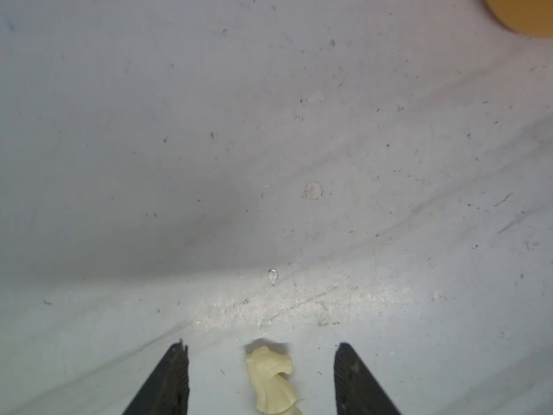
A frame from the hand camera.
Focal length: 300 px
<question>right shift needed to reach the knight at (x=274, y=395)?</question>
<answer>Yes.</answer>
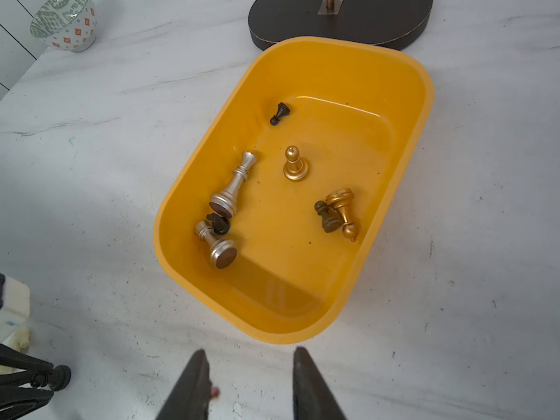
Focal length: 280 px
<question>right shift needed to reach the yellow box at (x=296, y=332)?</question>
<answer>Yes.</answer>
